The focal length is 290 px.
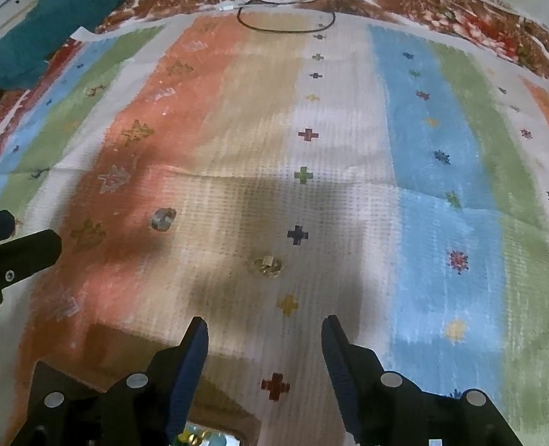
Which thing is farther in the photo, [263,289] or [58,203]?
[58,203]

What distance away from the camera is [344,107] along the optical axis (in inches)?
11.85

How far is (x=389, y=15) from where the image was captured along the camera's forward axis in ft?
1.505

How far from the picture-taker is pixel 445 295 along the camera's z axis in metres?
0.195

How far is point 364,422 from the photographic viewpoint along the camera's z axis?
59mm

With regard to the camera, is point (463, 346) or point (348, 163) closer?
point (463, 346)

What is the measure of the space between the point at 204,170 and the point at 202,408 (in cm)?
20.2

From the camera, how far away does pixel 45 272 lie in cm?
21.1

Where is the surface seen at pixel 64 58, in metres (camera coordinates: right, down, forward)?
(-0.455, -0.382, 0.449)

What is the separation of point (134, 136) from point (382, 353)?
319 mm

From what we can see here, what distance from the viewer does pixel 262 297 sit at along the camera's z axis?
0.206m

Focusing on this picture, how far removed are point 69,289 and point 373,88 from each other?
0.388 meters

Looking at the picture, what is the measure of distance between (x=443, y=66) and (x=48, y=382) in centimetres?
58.8

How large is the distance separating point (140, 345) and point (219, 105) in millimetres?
258

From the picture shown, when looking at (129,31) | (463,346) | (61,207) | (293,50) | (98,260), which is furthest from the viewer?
(129,31)

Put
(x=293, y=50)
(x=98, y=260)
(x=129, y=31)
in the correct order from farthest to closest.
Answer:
(x=129, y=31) > (x=293, y=50) > (x=98, y=260)

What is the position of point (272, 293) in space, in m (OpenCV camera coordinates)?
(-0.001, 0.051, 0.206)

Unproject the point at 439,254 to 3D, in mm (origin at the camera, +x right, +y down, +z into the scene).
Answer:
(134, 23, 211)

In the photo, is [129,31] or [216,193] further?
[129,31]

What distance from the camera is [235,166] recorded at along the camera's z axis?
265 mm

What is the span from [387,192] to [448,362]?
0.147m

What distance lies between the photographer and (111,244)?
22.9 cm

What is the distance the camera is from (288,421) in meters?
0.160
